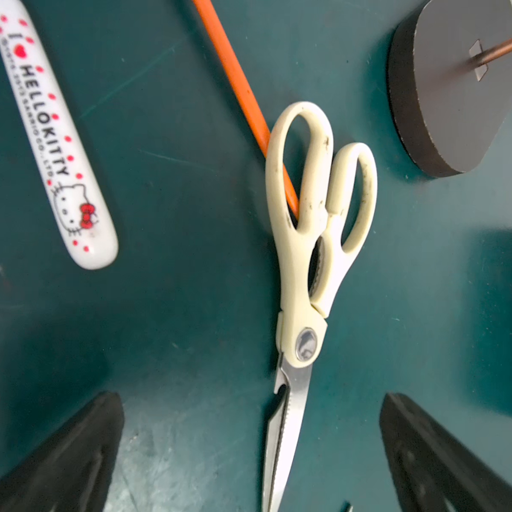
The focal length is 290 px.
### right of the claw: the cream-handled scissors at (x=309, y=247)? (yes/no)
yes

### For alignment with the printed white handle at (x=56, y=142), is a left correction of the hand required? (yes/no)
yes

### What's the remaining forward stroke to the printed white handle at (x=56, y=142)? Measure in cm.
~3.1 cm

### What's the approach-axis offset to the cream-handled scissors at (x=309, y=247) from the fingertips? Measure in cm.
~6.2 cm

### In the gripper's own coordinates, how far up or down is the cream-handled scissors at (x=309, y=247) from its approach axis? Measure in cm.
up by 2.5 cm

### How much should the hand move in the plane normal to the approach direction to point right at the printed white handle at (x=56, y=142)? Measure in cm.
left by 6.1 cm; up by 7.5 cm

